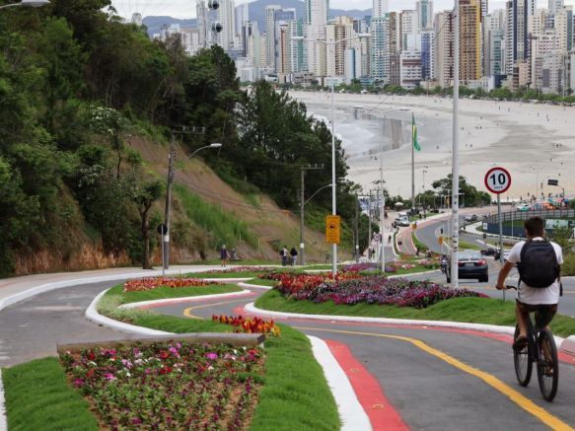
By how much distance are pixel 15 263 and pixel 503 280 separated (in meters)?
32.8

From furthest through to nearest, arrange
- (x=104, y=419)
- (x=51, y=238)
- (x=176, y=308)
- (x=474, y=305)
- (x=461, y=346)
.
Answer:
(x=51, y=238), (x=176, y=308), (x=474, y=305), (x=461, y=346), (x=104, y=419)

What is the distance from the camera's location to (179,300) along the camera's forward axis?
32.2 meters

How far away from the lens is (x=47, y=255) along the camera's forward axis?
44.0m

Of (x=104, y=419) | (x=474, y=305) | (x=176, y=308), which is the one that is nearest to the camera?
(x=104, y=419)

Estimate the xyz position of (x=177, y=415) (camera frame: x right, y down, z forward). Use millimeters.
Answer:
(-908, 1646, 8611)

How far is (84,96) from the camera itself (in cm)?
6456

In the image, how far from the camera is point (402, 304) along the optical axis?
22570 mm

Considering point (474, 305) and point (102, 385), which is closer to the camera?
point (102, 385)

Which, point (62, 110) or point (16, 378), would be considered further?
point (62, 110)

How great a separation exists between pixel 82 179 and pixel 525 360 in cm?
3990

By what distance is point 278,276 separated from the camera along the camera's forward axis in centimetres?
4110

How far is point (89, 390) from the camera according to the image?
10098 millimetres

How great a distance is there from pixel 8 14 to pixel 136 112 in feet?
70.3

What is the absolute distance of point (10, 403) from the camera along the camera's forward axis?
1074cm

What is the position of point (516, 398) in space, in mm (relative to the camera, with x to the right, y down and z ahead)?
(2182, 1749, 9955)

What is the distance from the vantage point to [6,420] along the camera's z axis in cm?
1005

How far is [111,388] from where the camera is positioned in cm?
991

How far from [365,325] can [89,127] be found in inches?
1296

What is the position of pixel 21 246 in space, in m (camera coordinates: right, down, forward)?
(-10.65, 1.22, 41.95)

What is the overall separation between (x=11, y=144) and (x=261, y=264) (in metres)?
21.6

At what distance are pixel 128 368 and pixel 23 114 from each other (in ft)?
101

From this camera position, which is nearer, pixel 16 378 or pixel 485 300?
pixel 16 378
